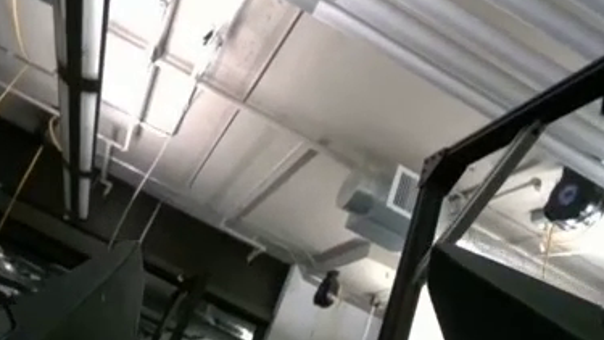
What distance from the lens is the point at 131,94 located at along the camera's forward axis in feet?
11.917

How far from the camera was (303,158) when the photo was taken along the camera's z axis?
3605 mm

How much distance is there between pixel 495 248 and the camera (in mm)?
3258

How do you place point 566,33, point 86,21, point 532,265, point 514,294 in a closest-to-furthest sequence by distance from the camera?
point 514,294
point 566,33
point 86,21
point 532,265

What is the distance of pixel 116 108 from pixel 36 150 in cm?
139.6

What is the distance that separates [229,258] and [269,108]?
2.423 meters

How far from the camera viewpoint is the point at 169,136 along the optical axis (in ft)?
13.095

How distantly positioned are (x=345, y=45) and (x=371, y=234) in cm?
130.0

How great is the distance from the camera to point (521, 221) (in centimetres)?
312.1

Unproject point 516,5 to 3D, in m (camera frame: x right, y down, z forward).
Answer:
(0.599, -0.464, 1.540)

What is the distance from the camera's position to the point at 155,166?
4.600m

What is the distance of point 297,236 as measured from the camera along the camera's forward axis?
4.831 meters

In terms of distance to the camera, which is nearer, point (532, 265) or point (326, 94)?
point (326, 94)

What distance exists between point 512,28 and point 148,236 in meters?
4.119

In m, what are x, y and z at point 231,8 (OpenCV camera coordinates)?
(-0.351, -0.787, 2.533)

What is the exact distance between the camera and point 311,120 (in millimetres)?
3192

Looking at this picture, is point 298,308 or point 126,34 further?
point 298,308

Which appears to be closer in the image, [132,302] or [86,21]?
[132,302]

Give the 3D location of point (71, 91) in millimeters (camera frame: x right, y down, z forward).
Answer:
(-1026, -352, 2228)

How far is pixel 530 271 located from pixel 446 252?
3484 mm

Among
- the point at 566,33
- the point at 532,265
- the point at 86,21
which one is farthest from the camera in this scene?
the point at 532,265

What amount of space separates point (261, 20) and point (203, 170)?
6.616ft

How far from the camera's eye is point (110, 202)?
194.82 inches
